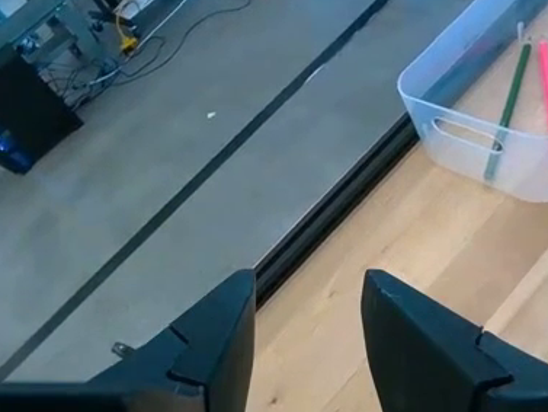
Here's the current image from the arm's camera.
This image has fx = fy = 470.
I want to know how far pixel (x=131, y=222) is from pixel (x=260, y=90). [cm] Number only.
84.2
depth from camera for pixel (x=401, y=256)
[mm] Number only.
383
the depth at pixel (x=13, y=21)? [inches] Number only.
98.4
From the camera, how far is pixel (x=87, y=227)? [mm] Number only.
2116
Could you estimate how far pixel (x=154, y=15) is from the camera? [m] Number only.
3.171
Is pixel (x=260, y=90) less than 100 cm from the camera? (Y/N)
N
